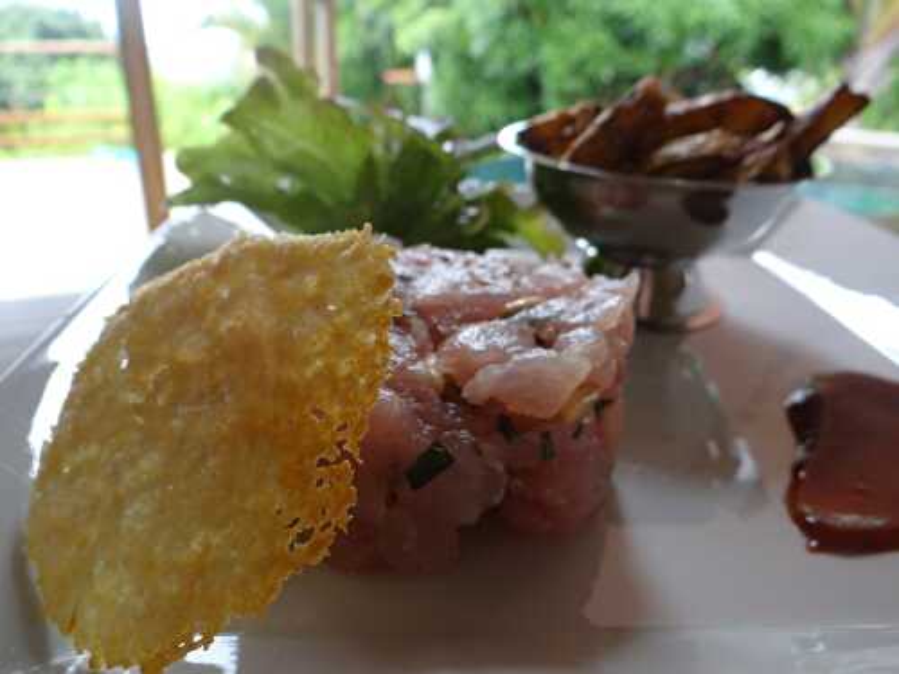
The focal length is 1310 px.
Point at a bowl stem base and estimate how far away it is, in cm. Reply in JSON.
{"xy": [675, 301], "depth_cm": 38.3}
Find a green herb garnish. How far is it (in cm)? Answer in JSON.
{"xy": [349, 169], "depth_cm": 38.8}
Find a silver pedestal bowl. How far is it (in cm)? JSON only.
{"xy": [655, 227], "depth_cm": 36.6}
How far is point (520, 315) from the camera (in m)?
0.290
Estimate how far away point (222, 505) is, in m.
0.240
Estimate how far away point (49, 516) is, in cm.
24.3
